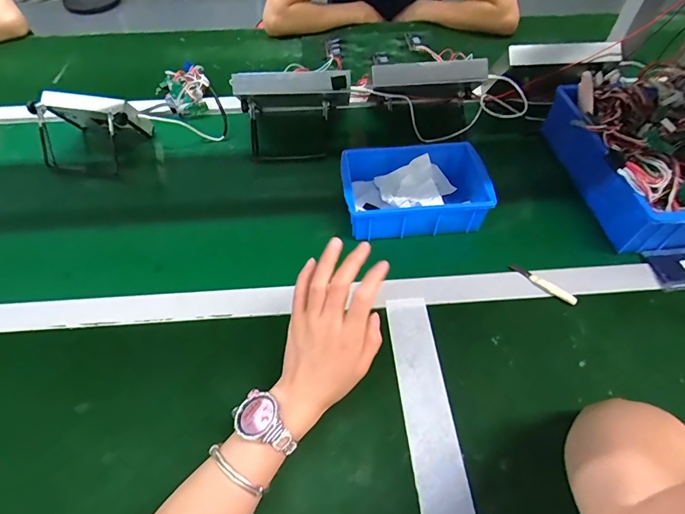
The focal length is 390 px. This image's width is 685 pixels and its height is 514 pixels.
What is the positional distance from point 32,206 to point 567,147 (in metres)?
0.797

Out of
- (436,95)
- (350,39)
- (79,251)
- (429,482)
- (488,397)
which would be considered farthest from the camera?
(350,39)

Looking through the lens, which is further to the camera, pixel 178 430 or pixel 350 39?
pixel 350 39

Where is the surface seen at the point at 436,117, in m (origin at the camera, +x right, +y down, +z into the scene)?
(0.171, -0.253, 0.713)

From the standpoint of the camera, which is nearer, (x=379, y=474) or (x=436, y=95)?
(x=379, y=474)

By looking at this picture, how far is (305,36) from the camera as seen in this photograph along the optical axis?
2.972 feet

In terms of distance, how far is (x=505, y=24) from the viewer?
834mm

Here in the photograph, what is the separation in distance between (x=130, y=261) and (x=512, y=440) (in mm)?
518

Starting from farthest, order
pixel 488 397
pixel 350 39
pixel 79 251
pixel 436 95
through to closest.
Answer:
pixel 350 39 → pixel 436 95 → pixel 79 251 → pixel 488 397

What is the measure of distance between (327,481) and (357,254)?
8.76 inches

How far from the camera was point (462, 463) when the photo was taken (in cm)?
39.4

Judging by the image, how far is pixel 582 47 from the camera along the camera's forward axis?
64.5cm

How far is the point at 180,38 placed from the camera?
2.985 ft

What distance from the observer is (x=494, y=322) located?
48.1cm

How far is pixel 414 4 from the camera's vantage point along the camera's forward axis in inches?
36.99

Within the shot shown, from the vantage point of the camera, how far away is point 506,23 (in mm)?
830

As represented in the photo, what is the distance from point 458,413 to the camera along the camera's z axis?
419 mm

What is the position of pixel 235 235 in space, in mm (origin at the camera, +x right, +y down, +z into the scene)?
(-152, -30, 560)

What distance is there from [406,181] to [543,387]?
312 mm

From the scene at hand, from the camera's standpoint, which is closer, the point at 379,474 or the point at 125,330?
the point at 379,474

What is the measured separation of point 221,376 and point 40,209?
1.290ft

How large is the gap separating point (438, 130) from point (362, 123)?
6.51 inches

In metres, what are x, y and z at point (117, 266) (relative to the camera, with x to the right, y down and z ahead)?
(-0.307, 0.012, 0.537)
